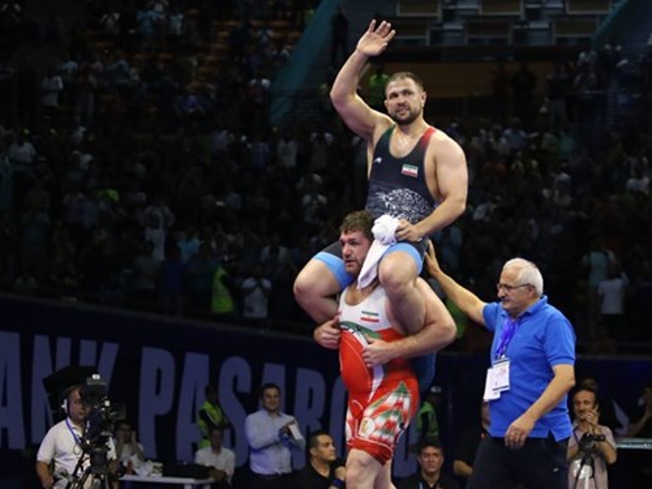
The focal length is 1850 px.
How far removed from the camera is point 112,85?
2637 cm

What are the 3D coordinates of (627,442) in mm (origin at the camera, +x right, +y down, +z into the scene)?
(2555, 1677, 15666)

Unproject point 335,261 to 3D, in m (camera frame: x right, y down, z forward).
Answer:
(0.05, 0.09, 9.65)

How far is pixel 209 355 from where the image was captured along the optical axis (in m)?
20.6

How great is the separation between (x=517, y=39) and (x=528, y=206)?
7223 millimetres

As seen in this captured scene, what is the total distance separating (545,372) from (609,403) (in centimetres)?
1042

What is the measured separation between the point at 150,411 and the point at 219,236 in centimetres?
258

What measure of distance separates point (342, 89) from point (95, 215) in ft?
41.7

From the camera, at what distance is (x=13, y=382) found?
19.8 m

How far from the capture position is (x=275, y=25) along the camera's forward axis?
2971 cm

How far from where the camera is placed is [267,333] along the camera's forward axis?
20752 mm

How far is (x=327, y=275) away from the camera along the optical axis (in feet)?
31.5

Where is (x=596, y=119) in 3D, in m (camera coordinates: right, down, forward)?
(3.60, -1.67, 24.63)

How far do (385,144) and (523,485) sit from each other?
192 cm

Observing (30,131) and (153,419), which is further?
(30,131)

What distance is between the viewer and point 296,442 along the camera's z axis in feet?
56.5

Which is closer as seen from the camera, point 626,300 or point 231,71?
point 626,300

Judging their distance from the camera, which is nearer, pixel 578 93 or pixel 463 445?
pixel 463 445

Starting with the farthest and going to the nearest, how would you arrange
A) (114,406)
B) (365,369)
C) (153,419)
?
(153,419) → (114,406) → (365,369)

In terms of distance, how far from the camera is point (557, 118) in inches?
982

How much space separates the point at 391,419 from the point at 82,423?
10.6ft

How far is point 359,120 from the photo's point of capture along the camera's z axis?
32.5 ft

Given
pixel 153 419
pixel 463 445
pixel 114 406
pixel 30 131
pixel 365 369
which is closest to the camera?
pixel 365 369
